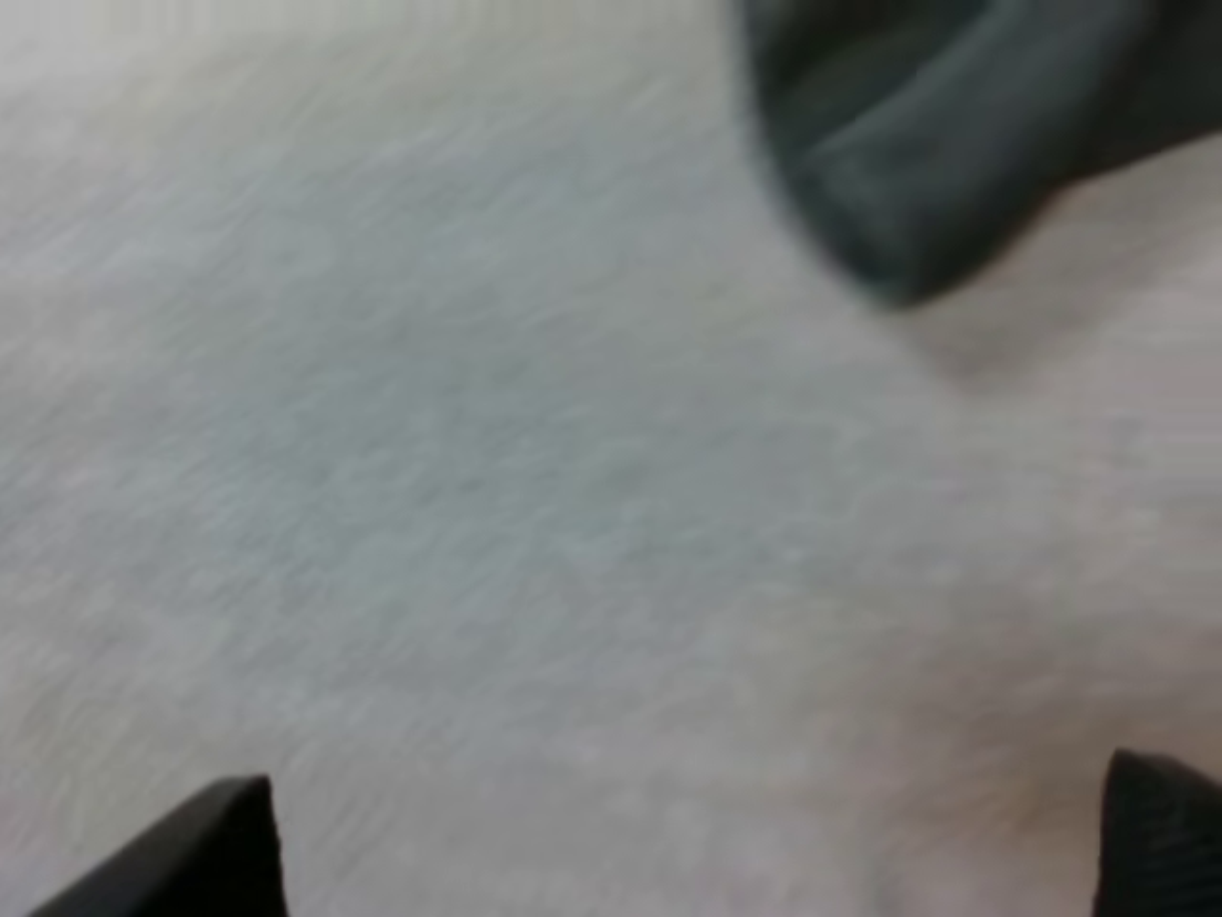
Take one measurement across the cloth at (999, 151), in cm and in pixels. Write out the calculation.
Real size ≈ 11.1 cm
Edge pixels: (772, 151), (1158, 151)
Size in the image = 1158 - 772 = 386 px
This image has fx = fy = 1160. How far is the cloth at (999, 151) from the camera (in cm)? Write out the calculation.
Depth = focal length * real size / size in the image = 1160 * 11.1 / 386 = 33.4 cm
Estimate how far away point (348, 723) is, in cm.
37.5
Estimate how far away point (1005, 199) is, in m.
0.319
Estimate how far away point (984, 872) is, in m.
0.301
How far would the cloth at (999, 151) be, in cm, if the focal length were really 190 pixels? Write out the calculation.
Depth = focal length * real size / size in the image = 190 * 11.1 / 386 = 5.5 cm
